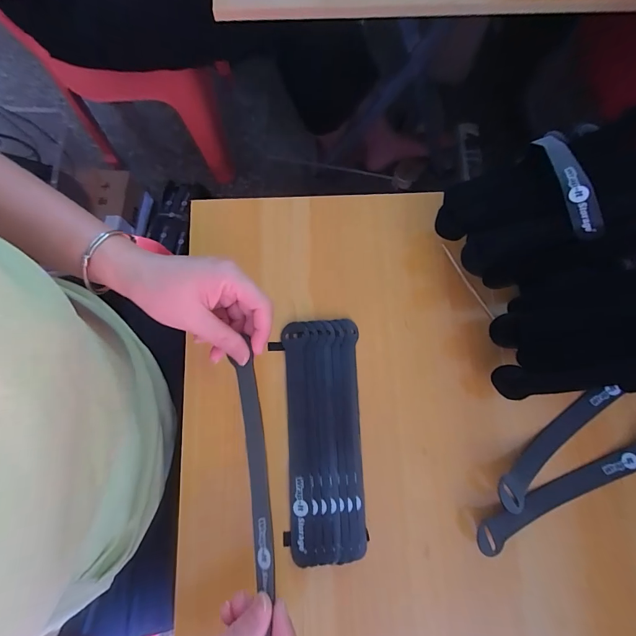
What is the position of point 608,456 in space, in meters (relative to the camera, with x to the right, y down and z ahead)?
(0.270, 0.129, 0.323)

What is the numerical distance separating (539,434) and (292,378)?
23.2 cm

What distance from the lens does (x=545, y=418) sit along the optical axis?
325 mm

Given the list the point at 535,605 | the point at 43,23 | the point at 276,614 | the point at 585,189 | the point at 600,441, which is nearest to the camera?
the point at 276,614

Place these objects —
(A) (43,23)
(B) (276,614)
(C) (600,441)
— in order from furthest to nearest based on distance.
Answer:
(A) (43,23) → (C) (600,441) → (B) (276,614)

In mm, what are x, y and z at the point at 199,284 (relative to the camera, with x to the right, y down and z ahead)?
(-87, -24, 253)

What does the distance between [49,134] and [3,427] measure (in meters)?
0.78

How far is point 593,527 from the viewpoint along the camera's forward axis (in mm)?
469

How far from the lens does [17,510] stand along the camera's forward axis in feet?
0.51

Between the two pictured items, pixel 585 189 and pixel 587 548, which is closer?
pixel 585 189

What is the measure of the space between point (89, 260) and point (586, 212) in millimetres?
399

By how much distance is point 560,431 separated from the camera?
1.055 ft

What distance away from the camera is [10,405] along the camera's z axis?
158mm

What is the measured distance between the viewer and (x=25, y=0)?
540 millimetres

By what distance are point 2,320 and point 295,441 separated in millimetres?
226

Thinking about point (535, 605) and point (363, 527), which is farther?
point (535, 605)

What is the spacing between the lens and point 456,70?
0.92 meters

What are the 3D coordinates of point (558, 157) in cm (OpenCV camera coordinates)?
(21.0, -14.0, 30.3)

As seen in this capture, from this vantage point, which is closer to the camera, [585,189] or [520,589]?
[585,189]

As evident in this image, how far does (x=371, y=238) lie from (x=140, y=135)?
35.17 inches

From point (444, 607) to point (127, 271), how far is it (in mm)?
597

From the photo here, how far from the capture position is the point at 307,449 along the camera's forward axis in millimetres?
310

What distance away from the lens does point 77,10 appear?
21.63 inches
